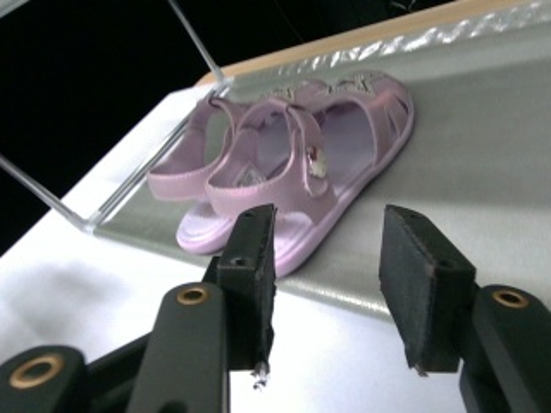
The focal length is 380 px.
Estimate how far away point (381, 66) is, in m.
0.330
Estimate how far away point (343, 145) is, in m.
0.273
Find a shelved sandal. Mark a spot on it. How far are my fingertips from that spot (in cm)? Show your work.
Where the fingertips would meet: pixel (321, 228), depth ≈ 11.2 cm
Shelved sandal: pixel (341, 150), depth ≈ 27.0 cm
Ahead = object depth − fingertip depth = 27.0 − 11.2 = 15.8 cm
Right of the fingertips ≈ 2.7 cm
Down from the fingertips ≈ -4.7 cm
Straight-line distance = √(ahead² + right² + down²) = √(15.8² + 2.7² + (-4.7)²) = 16.7 cm
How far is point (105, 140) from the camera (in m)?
1.078
